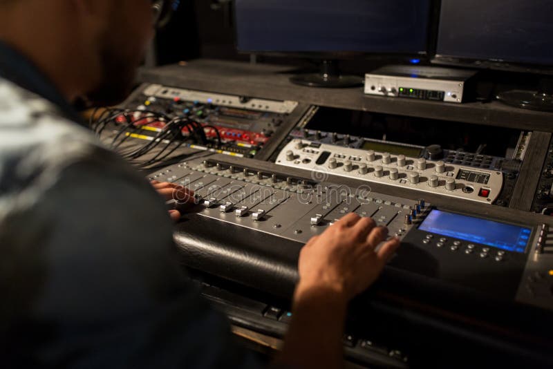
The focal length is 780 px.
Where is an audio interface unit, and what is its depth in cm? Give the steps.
Pixel: (393, 168)
Edges: (281, 152), (501, 187)
Size in pixels = sqrt((501 - 281)^2 + (187 - 152)^2) = 223 px
Real size: about 47.7 cm
Distance = focal length * real size / size in pixels = 780 * 47.7 / 223 = 166.8 cm
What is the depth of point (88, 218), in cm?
98.8
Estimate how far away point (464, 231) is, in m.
1.46
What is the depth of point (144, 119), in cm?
205.9
